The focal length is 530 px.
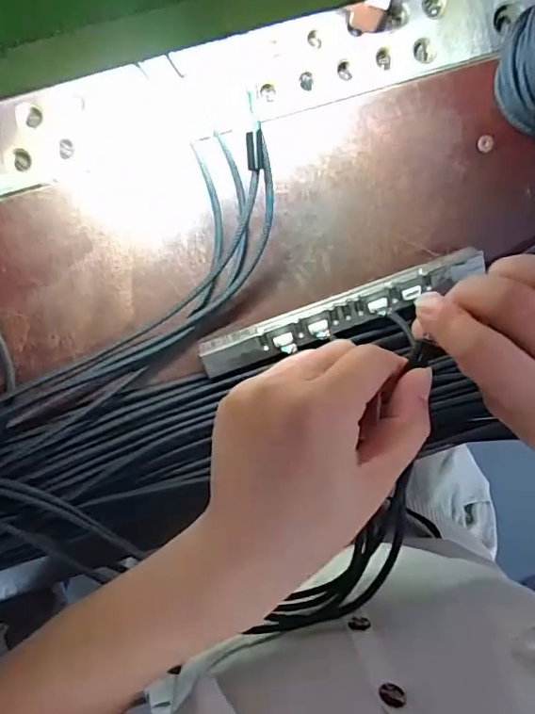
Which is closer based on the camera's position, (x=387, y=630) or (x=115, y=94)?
(x=387, y=630)

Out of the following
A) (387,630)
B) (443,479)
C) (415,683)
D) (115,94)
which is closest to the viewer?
(415,683)

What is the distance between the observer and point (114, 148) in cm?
30.7

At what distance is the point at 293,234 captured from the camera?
321 millimetres

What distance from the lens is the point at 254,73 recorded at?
30.9 centimetres

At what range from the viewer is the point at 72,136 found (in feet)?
0.997

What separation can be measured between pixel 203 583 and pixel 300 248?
0.646 feet

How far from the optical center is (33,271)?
30.8 centimetres

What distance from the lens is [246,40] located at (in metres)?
0.303

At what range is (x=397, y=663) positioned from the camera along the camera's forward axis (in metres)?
0.251

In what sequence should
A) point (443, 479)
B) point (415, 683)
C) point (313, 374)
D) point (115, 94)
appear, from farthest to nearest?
point (443, 479)
point (115, 94)
point (415, 683)
point (313, 374)

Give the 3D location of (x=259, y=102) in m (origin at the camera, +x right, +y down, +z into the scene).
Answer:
(-0.005, -0.151, 0.312)

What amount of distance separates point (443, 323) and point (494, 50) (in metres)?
0.209

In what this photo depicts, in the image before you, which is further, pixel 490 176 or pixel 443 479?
pixel 443 479

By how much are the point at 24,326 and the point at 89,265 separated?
0.172 feet

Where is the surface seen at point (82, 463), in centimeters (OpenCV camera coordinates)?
(-11.0, 6.4, 31.3)

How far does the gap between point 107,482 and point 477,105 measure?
32.0 cm

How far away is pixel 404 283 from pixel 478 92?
0.417 feet

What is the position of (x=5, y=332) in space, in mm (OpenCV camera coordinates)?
(-154, -14, 308)

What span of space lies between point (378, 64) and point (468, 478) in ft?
1.339

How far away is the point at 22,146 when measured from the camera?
0.301 m

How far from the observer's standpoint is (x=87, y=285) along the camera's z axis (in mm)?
312

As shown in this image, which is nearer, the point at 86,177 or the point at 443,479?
the point at 86,177
